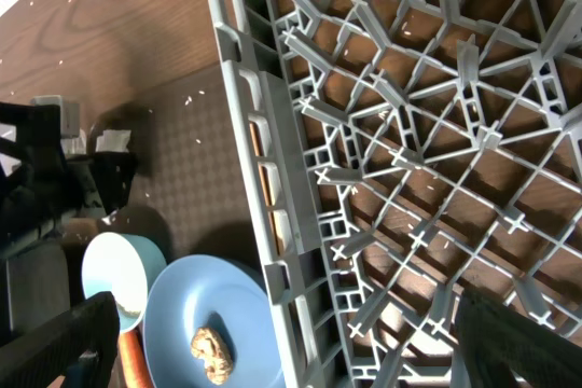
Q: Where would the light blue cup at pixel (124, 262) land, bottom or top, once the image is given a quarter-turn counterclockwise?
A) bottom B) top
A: A
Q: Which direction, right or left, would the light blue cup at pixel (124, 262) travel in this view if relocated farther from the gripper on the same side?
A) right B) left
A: B
